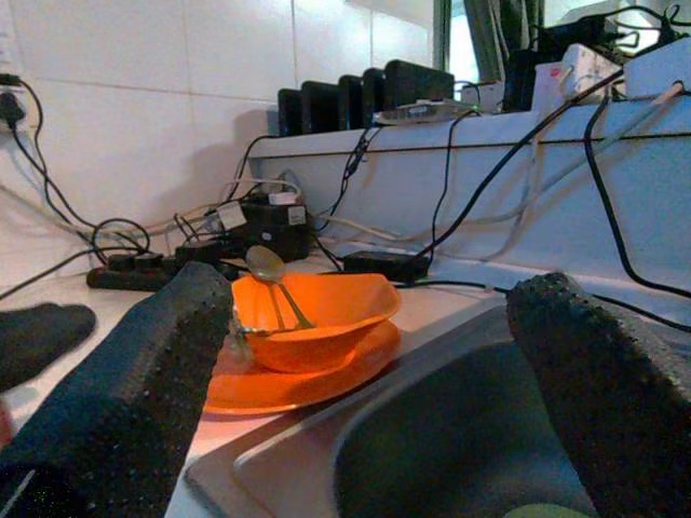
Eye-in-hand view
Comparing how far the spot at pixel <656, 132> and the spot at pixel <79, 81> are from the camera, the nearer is the spot at pixel <656, 132>.
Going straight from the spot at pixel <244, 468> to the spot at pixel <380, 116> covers 0.50 metres.
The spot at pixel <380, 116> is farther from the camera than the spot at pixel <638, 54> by 0.20 metres.
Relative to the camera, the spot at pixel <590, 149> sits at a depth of 0.42 metres.
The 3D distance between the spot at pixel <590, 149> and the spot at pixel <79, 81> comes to 0.78 metres.
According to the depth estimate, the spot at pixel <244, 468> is 0.27 metres from the camera.
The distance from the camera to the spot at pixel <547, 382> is 0.09 metres.
